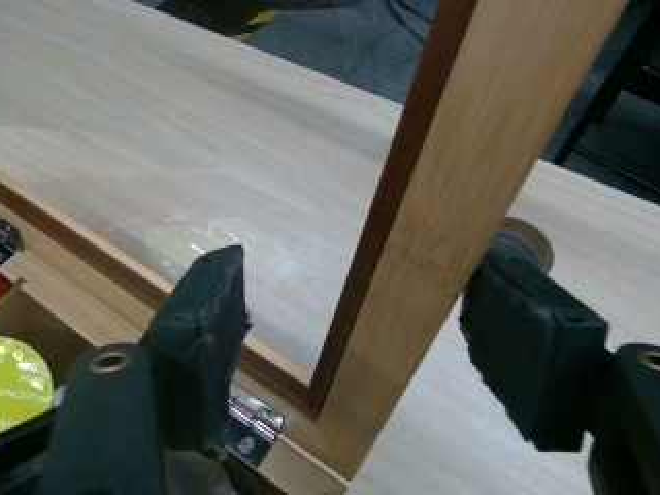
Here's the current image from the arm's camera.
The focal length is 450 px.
<question>I need to know if pixel 71,126 is closer than 0.14m to the camera.</question>
<answer>no</answer>
<question>I need to know if pixel 425,190 is closer than 0.11m to the camera.</question>
<answer>yes</answer>
<question>I need to know if pixel 81,190 is closer than 0.6m to the camera.</question>
<answer>yes</answer>
<question>I need to know if pixel 376,199 is closer than 0.047m to the camera.</question>
<answer>no</answer>
<question>I need to know if pixel 481,285 is closer than 0.2m to the camera.</question>
<answer>yes</answer>
<question>I need to know if pixel 219,318 is closer than 0.1m to the camera.</question>
<answer>yes</answer>
<question>Estimate the camera's range to pixel 539,194. [m]</question>
<answer>0.308m</answer>
